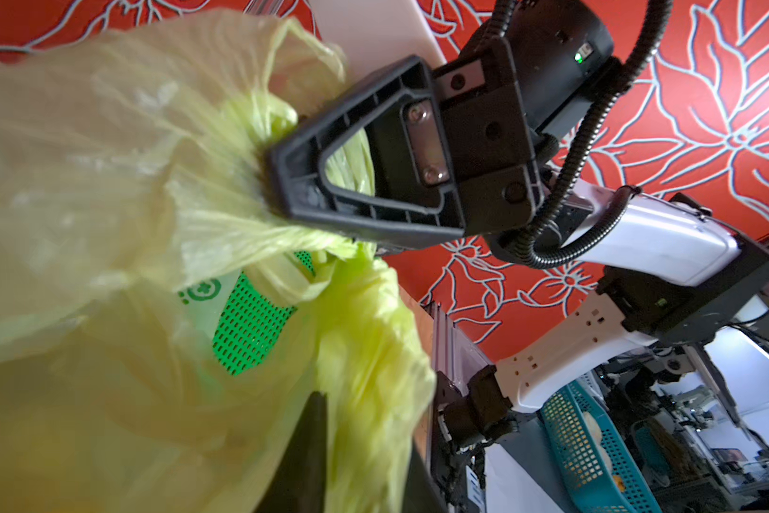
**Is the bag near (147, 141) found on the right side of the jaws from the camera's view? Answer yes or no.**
no

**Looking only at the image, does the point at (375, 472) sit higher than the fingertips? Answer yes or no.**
no

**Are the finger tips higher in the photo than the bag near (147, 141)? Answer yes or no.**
no

